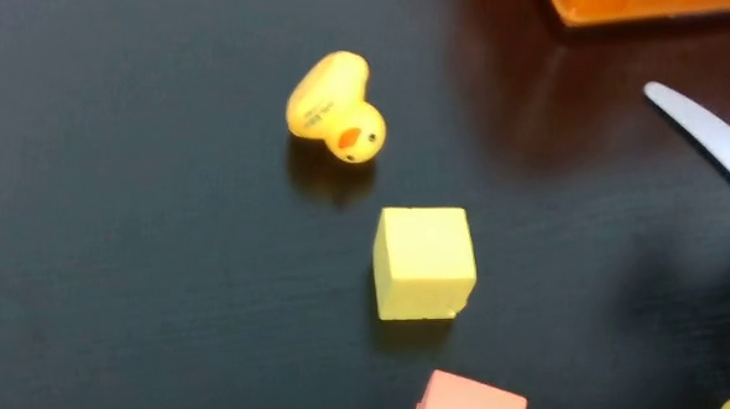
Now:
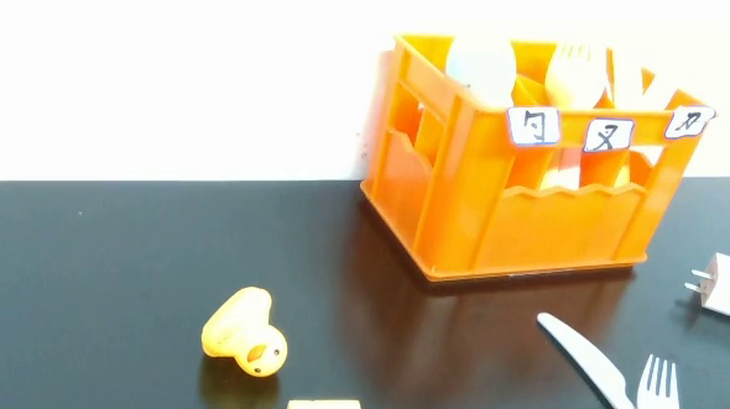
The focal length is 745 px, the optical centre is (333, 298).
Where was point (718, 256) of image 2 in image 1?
out of view
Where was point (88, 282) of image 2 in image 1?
[160, 33]
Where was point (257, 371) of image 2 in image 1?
[350, 158]
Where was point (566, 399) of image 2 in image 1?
[714, 190]
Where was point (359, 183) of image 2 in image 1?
out of view
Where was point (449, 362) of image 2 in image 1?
[578, 141]
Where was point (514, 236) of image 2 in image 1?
out of view
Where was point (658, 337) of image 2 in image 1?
out of view
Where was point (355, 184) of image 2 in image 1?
out of view
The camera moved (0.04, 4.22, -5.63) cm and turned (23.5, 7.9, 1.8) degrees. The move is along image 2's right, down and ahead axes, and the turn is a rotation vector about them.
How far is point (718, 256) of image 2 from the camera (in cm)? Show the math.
Same point in image 1: out of view, so can't triangulate
Depth by eye ≈ 60.7 cm
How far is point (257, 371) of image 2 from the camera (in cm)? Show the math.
Same point in image 1: (350, 158)
Lens distortion: small
Without the rotation = (350, 158) rotated by (-23.5, -7.9, -1.8) degrees = (246, 470)
Shift in y = 470 - 371 = 99 px
Pixels from centre = 470 - 298 = 172 px
Depth = (focal length · move down - pixels from centre · move ahead) / shift = (745 · 4.22 - 172 · (-5.63)) / 99 = (3143.9 - (-968.36)) / 99 = 4112.26 / 99 = 41.5 cm
